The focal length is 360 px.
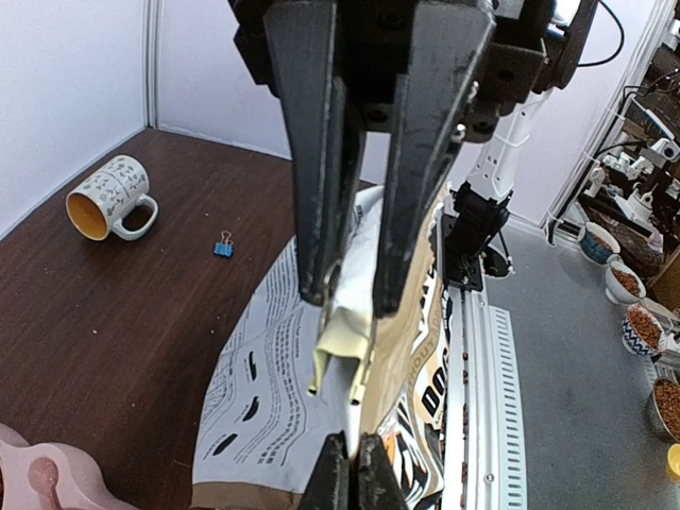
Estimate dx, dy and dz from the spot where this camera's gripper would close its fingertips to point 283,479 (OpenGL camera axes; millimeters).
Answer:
(-25, -25, -21)

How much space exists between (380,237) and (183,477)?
1.077 feet

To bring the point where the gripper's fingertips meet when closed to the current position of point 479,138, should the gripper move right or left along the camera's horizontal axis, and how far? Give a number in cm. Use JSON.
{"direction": "right", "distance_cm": 4.9}

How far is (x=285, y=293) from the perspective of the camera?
0.226 m

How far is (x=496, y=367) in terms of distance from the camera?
1.483 feet

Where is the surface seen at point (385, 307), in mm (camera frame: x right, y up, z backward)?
(8, -9, -80)

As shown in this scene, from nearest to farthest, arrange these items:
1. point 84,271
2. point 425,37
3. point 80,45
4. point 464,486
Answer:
point 425,37 → point 464,486 → point 84,271 → point 80,45

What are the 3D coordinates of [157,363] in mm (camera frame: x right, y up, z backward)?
(-214, -109, -351)

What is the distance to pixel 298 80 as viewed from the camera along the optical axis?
76 millimetres

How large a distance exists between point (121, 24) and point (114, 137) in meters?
0.257

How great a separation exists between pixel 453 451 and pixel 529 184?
23.75 inches

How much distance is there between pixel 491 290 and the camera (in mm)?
568

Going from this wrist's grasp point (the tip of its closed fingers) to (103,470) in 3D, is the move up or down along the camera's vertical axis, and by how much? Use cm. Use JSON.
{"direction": "down", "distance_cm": 14.4}

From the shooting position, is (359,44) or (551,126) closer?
(359,44)

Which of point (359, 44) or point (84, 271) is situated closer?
point (359, 44)

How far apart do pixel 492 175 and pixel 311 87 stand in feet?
1.483

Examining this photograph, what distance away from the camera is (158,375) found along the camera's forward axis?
0.341m

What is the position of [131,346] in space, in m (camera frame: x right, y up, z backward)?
(-0.252, -0.093, -0.355)

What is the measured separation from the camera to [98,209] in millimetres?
451

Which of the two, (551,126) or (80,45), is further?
(551,126)

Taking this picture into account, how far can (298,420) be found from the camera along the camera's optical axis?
14.2cm

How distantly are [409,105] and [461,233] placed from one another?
535mm

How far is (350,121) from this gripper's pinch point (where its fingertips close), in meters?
0.096

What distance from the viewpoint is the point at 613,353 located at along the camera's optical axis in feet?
1.703

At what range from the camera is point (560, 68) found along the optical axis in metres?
0.302

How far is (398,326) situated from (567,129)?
0.731 metres

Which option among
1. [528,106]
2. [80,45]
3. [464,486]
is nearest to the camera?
[464,486]
